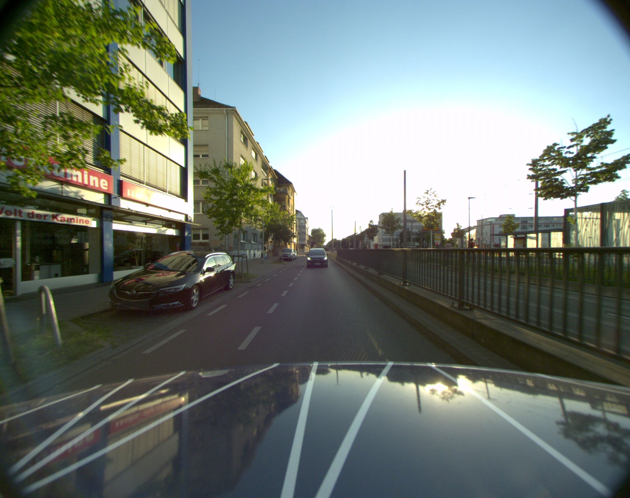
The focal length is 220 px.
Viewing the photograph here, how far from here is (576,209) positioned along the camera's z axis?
784 centimetres

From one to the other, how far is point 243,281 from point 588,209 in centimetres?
1492

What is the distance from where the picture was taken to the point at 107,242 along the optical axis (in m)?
8.97

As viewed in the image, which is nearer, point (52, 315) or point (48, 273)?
point (52, 315)

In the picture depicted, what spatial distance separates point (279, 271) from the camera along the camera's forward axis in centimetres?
1765

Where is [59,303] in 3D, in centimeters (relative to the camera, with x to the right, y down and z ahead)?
(-726, 148, 626)

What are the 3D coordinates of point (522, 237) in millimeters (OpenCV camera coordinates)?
(22707, -1519, 24365)

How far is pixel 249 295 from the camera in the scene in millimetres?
8397

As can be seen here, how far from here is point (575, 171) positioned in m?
7.83

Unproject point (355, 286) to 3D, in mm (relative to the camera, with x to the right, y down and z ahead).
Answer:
(1708, 1497, 9561)

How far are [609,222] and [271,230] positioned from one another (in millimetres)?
22120

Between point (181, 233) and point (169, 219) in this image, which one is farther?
point (181, 233)

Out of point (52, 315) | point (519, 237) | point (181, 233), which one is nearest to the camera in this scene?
point (52, 315)

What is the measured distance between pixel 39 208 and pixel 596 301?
18.0 metres

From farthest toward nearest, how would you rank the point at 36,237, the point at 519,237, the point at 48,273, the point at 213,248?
the point at 519,237, the point at 213,248, the point at 36,237, the point at 48,273

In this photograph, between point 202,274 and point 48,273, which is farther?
point 48,273

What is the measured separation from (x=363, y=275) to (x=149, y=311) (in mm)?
8363

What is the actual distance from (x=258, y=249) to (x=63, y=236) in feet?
67.2

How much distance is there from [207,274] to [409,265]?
569 cm

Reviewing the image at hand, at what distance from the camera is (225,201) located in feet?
35.8

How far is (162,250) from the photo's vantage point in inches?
545

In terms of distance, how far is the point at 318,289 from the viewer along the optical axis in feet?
30.0

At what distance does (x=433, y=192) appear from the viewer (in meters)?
17.8
